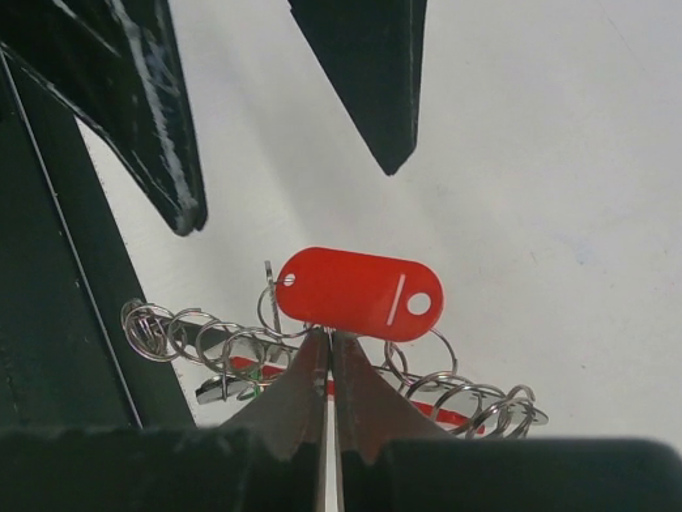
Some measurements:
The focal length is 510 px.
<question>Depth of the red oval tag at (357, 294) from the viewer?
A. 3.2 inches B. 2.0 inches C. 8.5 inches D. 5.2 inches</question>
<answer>D</answer>
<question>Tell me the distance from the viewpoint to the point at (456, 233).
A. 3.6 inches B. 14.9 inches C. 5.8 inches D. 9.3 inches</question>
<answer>B</answer>
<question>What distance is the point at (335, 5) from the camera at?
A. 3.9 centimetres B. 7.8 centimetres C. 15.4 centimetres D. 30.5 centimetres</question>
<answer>C</answer>
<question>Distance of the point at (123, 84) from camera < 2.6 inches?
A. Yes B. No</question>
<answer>B</answer>
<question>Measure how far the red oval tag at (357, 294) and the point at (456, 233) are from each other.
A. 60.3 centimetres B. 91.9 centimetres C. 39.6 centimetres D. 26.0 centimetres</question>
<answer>D</answer>
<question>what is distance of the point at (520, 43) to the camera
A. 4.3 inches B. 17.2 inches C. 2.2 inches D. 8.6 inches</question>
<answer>B</answer>
